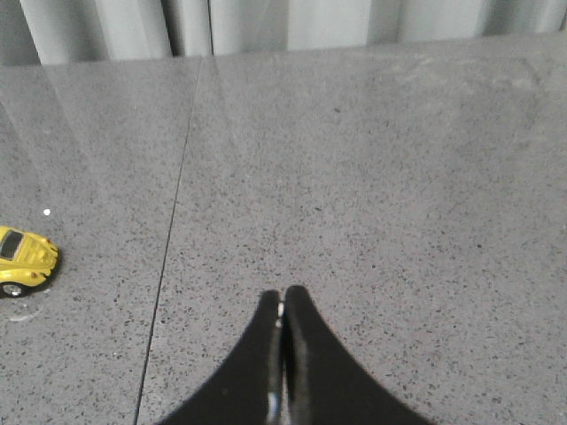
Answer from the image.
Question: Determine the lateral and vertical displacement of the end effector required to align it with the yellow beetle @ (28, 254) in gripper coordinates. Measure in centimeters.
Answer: left: 18.1cm, down: 7.1cm

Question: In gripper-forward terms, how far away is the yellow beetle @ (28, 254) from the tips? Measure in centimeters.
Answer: approximately 17.6cm

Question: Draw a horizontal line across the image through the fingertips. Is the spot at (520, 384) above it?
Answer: no

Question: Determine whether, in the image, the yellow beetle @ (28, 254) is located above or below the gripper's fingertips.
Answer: above

